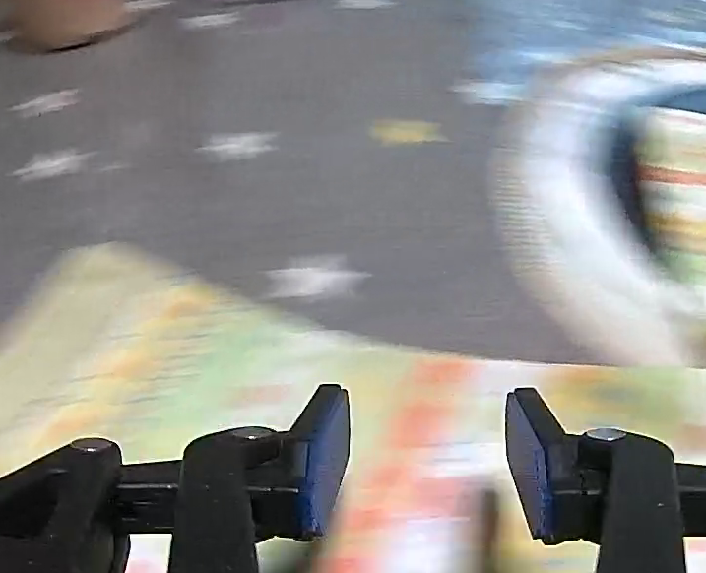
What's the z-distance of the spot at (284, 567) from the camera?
about 176 millimeters
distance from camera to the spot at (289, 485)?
about 97 millimeters
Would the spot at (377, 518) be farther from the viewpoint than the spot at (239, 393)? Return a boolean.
false
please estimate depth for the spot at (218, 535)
about 78 millimeters
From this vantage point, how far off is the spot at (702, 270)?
about 258 millimeters
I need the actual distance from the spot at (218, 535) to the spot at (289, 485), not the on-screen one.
about 20 millimeters
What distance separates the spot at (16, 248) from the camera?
about 274 millimeters
